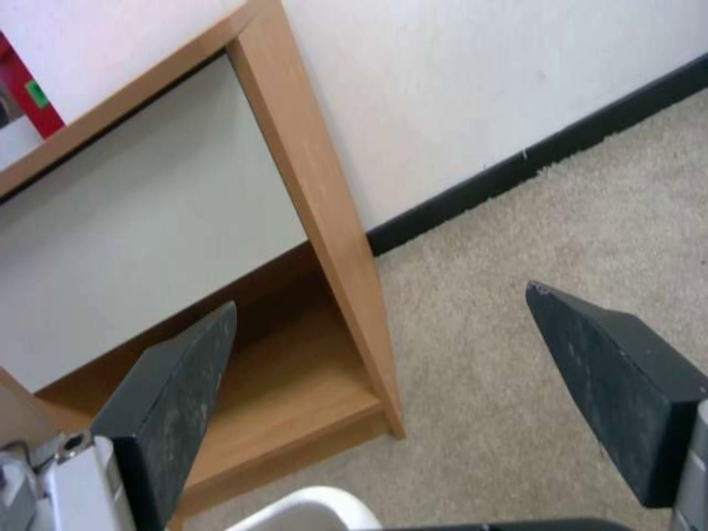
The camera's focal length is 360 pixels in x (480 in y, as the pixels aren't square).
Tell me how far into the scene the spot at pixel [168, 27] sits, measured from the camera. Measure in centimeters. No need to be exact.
60 centimeters
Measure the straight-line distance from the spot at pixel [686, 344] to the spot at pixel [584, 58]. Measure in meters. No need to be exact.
0.45 meters
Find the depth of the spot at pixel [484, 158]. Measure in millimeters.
769 millimeters
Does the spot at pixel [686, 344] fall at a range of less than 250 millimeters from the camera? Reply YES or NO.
NO
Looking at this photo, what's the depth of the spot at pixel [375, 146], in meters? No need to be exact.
0.73 meters
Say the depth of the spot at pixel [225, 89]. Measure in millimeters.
314 millimeters
